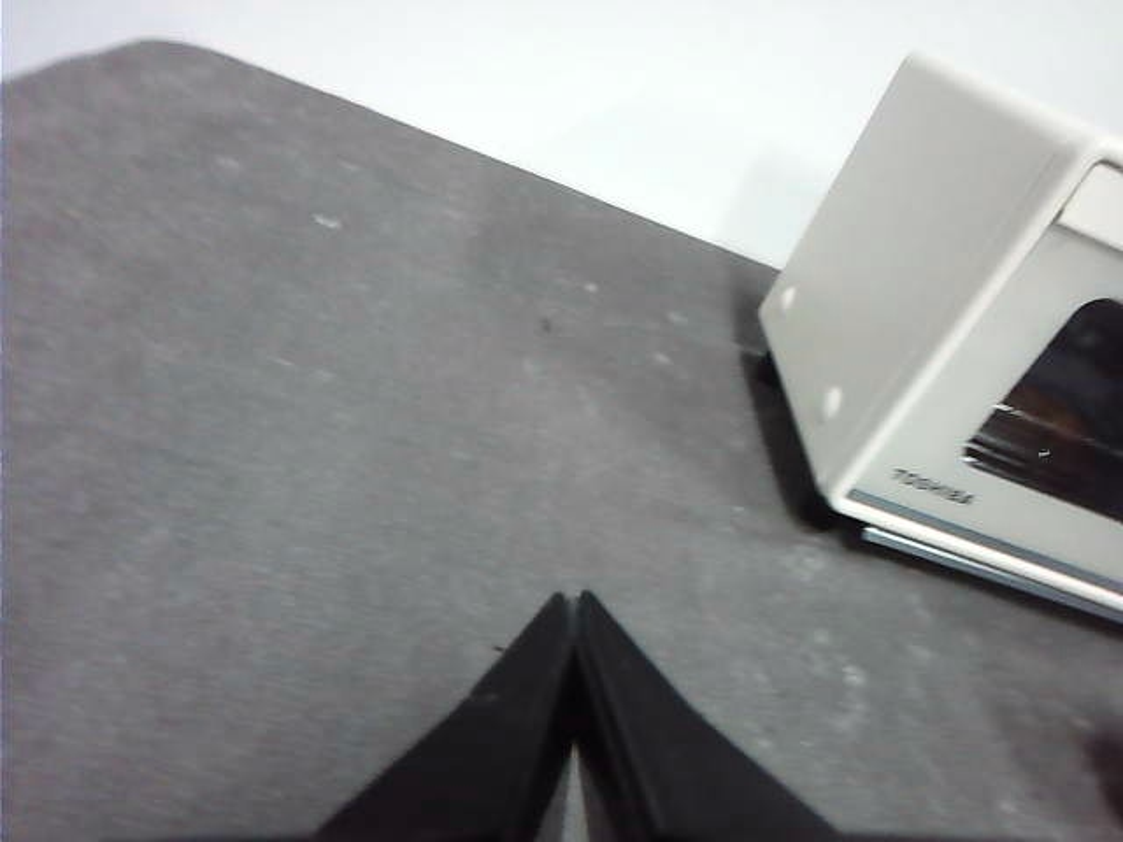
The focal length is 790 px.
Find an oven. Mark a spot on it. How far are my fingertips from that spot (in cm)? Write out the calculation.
Where the fingertips would meet: at (581, 613), depth ≈ 12.3 cm
Oven: at (957, 314), depth ≈ 32.1 cm
Ahead = object depth - fingertip depth = 32.1 - 12.3 = 19.8 cm
Right of the fingertips ≈ 15.2 cm
Down from the fingertips ≈ -7.3 cm
Total distance = √(ahead² + right² + down²) = √(19.8² + 15.2² + (-7.3)²) = 26.0 cm
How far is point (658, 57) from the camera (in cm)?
65.6
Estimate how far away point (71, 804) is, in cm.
18.5
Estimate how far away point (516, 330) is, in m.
0.459
